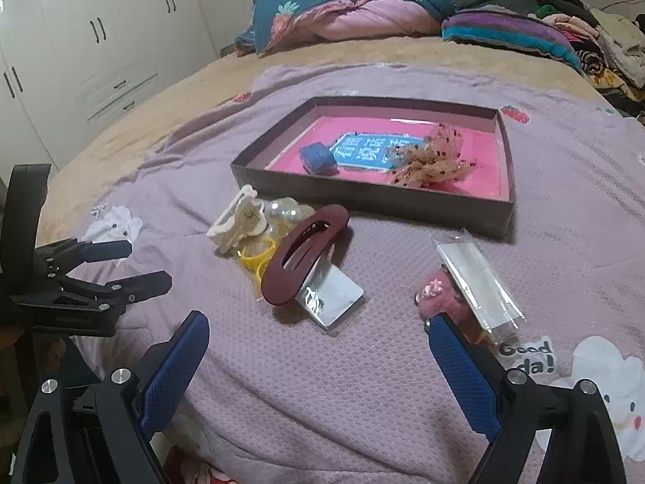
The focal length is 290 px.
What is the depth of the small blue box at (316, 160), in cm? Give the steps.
Real size ≈ 3.5 cm
Endpoints: (304, 166), (332, 155)
Apparent size = √((332 - 304)² + (166 - 155)²) = 30 px
Depth = focal length × real size / apparent size = 290 × 3.5 / 30 = 33.8 cm
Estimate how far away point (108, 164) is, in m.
0.616
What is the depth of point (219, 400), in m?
0.178
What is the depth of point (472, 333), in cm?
17.0
